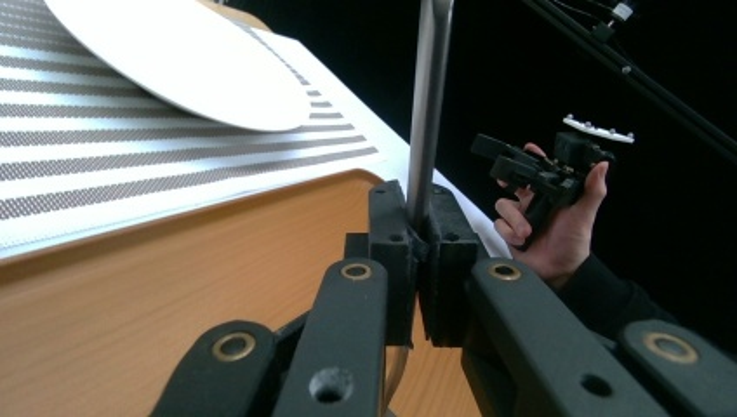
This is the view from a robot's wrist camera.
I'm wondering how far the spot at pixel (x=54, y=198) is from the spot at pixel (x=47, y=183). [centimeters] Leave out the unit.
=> 1.1
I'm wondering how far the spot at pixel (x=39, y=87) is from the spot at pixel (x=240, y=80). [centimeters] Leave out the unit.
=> 17.7
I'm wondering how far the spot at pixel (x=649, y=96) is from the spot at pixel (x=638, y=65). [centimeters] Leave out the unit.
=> 9.4
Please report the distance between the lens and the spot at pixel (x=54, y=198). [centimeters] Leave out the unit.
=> 18.4
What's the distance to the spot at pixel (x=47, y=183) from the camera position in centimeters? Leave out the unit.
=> 18.7
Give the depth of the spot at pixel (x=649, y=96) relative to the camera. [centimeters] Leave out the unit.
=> 92.5
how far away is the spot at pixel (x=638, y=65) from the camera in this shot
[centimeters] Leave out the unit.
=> 95.4
